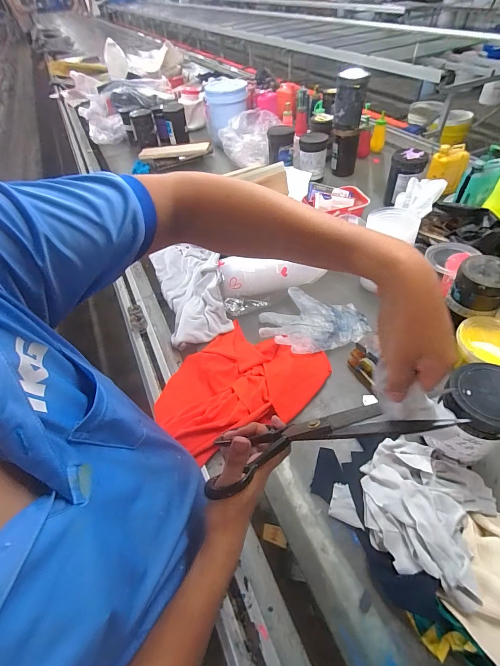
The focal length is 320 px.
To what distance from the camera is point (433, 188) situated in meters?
0.918

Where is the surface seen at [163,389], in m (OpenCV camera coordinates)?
(-0.189, 0.123, 0.699)

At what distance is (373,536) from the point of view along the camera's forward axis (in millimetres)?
491

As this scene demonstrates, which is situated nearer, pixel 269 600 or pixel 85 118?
pixel 269 600

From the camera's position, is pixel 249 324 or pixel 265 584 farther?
pixel 249 324

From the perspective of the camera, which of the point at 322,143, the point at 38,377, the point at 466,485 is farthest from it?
the point at 322,143

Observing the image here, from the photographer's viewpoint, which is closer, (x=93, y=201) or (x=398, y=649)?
(x=93, y=201)

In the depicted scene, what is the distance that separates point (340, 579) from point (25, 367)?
510 mm

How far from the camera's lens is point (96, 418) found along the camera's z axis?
28.2 cm

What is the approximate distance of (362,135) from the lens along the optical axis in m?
1.308

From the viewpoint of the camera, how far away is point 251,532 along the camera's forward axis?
1.731ft

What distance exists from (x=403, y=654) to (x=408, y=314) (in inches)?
18.42

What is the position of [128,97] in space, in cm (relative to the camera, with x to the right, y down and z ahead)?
(-63.9, -123.7, 168.6)

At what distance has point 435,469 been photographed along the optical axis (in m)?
0.529

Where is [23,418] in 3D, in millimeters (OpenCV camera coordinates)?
(-146, 55, 207)

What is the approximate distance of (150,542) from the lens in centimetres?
32.0

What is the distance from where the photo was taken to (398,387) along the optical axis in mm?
300

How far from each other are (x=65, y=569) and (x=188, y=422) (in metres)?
0.394

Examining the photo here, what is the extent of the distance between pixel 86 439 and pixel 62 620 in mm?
119

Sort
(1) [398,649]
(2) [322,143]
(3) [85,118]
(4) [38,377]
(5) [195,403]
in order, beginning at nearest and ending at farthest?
(4) [38,377]
(1) [398,649]
(5) [195,403]
(2) [322,143]
(3) [85,118]

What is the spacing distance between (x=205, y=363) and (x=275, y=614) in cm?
45.8

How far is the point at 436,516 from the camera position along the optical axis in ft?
1.563

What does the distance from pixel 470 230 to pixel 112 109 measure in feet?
6.018
